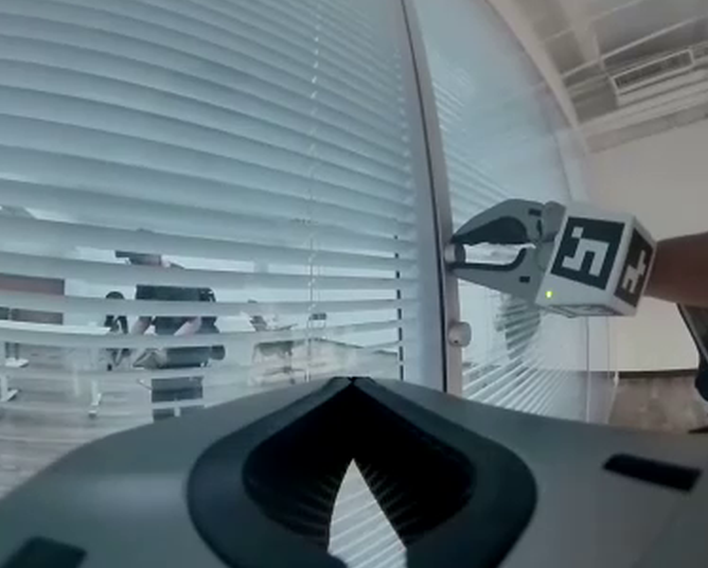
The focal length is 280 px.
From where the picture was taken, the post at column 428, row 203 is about 34.6 centimetres away.
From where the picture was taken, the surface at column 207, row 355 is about 18.5 centimetres away.
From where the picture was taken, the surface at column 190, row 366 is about 17.7 centimetres away.
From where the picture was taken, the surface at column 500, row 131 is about 54.6 centimetres away.
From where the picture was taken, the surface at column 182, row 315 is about 17.7 centimetres away.
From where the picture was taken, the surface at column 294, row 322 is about 23.0 centimetres away.
